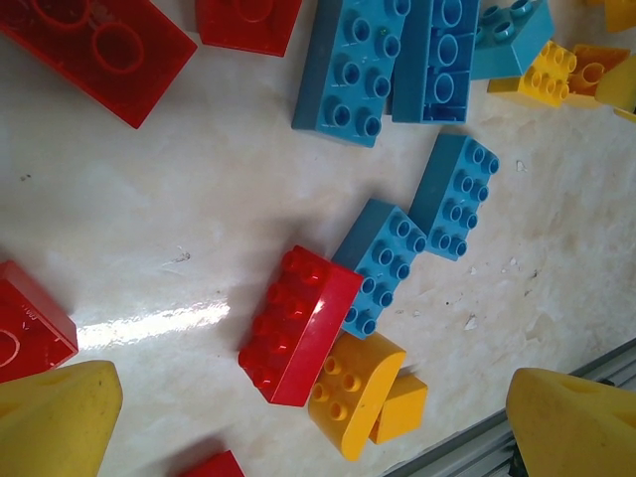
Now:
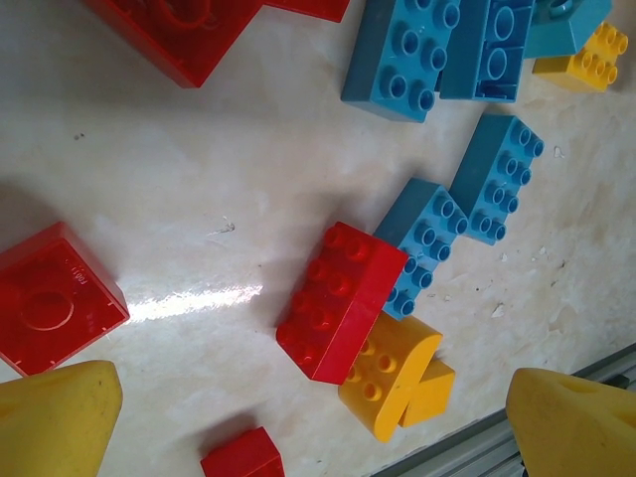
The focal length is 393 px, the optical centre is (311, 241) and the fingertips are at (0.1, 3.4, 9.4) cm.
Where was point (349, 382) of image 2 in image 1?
[317, 402]
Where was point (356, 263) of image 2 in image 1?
[310, 287]
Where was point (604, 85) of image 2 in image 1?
[558, 102]
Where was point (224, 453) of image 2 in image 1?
out of view
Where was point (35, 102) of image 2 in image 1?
out of view
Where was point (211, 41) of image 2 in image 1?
[147, 84]
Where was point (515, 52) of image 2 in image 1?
[461, 76]
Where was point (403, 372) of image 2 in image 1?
[367, 390]
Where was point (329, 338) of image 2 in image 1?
[286, 361]
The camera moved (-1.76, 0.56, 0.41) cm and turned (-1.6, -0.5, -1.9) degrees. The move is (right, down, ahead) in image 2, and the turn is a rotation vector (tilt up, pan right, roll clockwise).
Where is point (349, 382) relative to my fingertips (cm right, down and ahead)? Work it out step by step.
Match in image 1: (317, 402)
Lens distortion: small
Corrected for the turn = (317, 402) rotated by (1.6, 0.5, 1.9) degrees = (315, 390)
Disparity in x = 315 - 349 = -34 px
Pixels from centre = 315 - 311 = 4 px
Depth = (focal length * move right - pixels from centre * move ahead) / disparity = (393 * (-1.76) - 4 * 0.41) / (-34) = (-691.68 - 1.64) / (-34) = -693.32 / (-34) = 20.4 cm
Right of the camera = (x - centre x) * depth / focal length = (349 - 311) * 20.4 / 393 = 2.0 cm
Down from the camera = (y - centre y) * depth / focal length = (382 - 241) * 20.4 / 393 = 7.3 cm
From the fingertips = (right, down, depth) - fingertips = (2.0, 7.3, 20.4) - (0.1, 3.4, 9.4) = (1.9, 3.9, 11.0) cm
If I closed now, would that point be between the fingertips? no
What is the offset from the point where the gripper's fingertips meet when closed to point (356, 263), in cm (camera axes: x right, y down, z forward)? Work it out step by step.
Match in image 1: (310, 287)
Lens distortion: small
Corrected for the turn = (310, 287) rotated by (1.6, 0.5, 1.9) degrees = (312, 276)
Disparity in x = 312 - 356 = -44 px
Pixels from centre = 312 - 311 = 1 px
Depth = (focal length * move right - pixels from centre * move ahead) / disparity = (393 * (-1.76) - 1 * 0.41) / (-44) = (-691.68 - 0.41) / (-44) = -692.09 / (-44) = 15.7 cm
Right of the camera = (x - centre x) * depth / focal length = (356 - 311) * 15.7 / 393 = 1.8 cm
Down from the camera = (y - centre y) * depth / focal length = (263 - 241) * 15.7 / 393 = 0.9 cm
From the fingertips = (right, down, depth) - fingertips = (1.8, 0.9, 15.7) - (0.1, 3.4, 9.4) = (1.7, -2.5, 6.3) cm
If I closed now, would that point be between the fingertips? no
